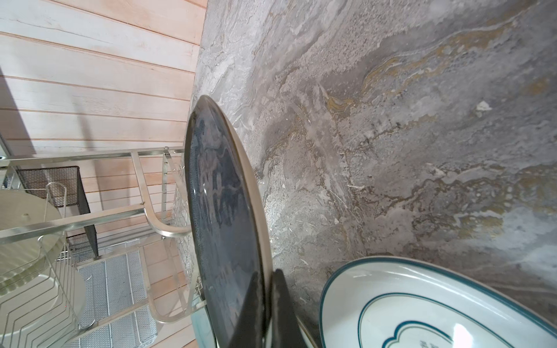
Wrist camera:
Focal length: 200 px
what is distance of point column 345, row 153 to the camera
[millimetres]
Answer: Point column 345, row 153 sits about 203 millimetres away.
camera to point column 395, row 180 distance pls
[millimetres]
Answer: Roughly 169 millimetres from the viewpoint.
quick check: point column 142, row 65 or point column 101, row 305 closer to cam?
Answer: Point column 142, row 65 is closer.
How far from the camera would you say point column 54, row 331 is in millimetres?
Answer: I'd estimate 362 millimetres.
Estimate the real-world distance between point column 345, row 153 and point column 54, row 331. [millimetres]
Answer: Roughly 584 millimetres in a straight line.
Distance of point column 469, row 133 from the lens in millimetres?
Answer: About 132 millimetres from the camera.
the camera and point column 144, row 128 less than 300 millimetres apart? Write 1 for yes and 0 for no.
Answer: 0
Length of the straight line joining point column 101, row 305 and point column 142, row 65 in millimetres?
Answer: I'd say 701 millimetres.
